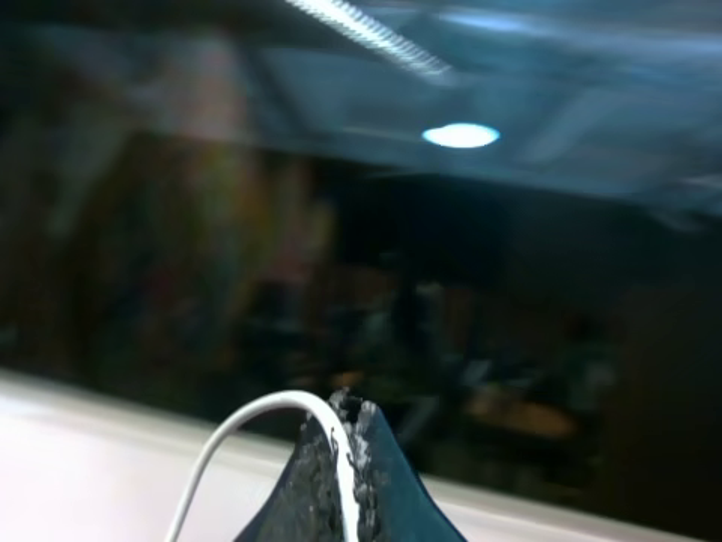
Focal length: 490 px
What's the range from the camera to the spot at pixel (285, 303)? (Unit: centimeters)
75.0
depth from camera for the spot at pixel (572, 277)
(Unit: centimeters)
73.9
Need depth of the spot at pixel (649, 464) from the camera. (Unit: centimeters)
73.7
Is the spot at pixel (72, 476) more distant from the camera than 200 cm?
no
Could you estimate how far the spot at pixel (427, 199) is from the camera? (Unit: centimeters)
74.7
